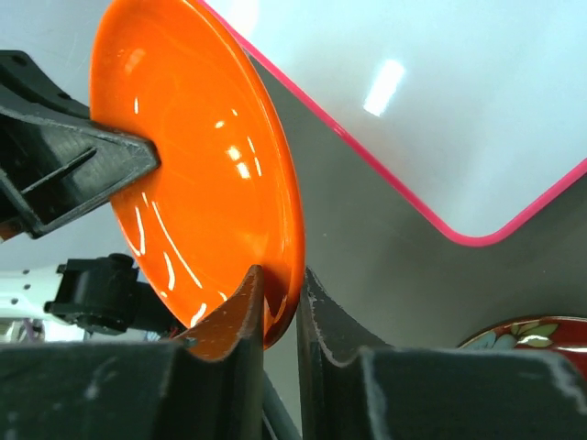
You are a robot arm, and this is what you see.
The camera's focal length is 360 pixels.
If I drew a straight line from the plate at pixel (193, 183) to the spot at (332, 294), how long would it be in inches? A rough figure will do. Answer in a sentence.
From the plate at pixel (193, 183) to the spot at (332, 294) it is 7 inches.
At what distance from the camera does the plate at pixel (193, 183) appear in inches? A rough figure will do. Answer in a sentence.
The picture puts the plate at pixel (193, 183) at a depth of 7 inches.
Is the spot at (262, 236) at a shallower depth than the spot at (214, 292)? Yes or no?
Yes.
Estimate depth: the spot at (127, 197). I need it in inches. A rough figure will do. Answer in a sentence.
The distance from the camera to the spot at (127, 197) is 8 inches.
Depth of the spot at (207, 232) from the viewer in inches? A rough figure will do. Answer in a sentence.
The distance from the camera to the spot at (207, 232) comes out to 7 inches.
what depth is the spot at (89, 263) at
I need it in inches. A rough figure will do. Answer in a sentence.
The spot at (89, 263) is at a depth of 17 inches.
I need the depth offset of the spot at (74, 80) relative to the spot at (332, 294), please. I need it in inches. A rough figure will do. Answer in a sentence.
With the spot at (332, 294) set to zero depth, the spot at (74, 80) sits at 11 inches.
